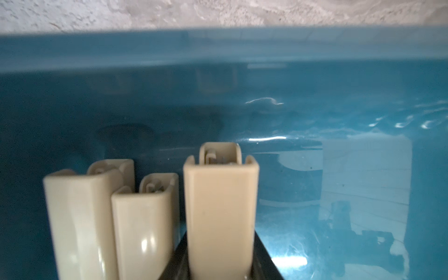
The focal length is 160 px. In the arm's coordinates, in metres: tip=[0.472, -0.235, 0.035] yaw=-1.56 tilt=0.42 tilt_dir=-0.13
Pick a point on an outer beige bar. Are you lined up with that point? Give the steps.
Outer beige bar: pixel (84, 246)
Where the gripper would land: (220, 231)
Gap right in the picture ≈ -0.063 m
Gap up in the picture ≈ 0.008 m (as if seen from straight overhead; perspective puts the point's pixel below the landing spot)
Picture right, in the arm's axes = (cos(yaw), sin(yaw)) = (cos(-1.56), sin(-1.56)) = (0.011, -1.000)
Picture up, in the arm's axes = (-sin(yaw), cos(yaw)) = (1.000, 0.011)
Move = gap right × picture right + gap up × picture up = -0.063 × (0.011, -1.000) + 0.008 × (1.000, 0.011) = (0.007, 0.063) m
Goal = tip + move = (0.472, -0.235) + (0.007, 0.063) = (0.479, -0.172) m
Distance to move = √(0.007² + 0.063²) = 0.063 m
Lined up (within 0.02 m)? 0.063 ≥ 0.02, so no
